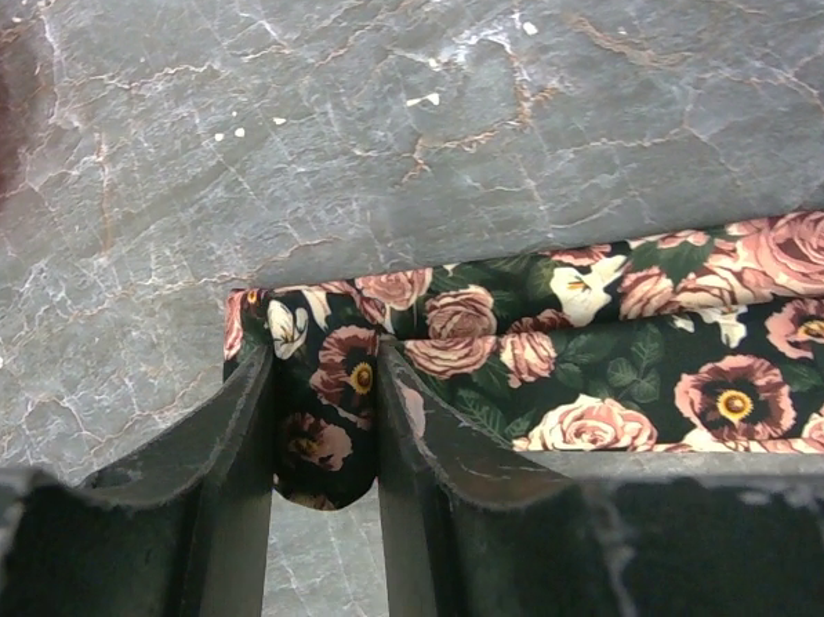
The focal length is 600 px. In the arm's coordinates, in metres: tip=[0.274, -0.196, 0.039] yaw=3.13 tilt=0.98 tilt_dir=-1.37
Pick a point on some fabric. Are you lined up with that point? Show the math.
Fabric: at (711, 340)
Going straight down, the gripper lands at: (324, 362)
Gap right in the image ≈ 0.091 m
Gap up in the image ≈ 0.005 m
Image right, in the arm's axes = (cos(yaw), sin(yaw)) = (cos(3.13), sin(3.13)) = (-1.000, 0.012)
Image up, in the arm's axes = (-sin(yaw), cos(yaw)) = (-0.012, -1.000)
Move = gap right × image right + gap up × image up = 0.091 × (-1.000, 0.012) + 0.005 × (-0.012, -1.000) = (-0.091, -0.004) m
Goal = tip + move = (0.274, -0.196) + (-0.091, -0.004) = (0.183, -0.200) m
Distance to move = √((-0.091)² + (-0.004)²) = 0.091 m
Lined up (within 0.02 m)? 0.091 ≥ 0.02, so no
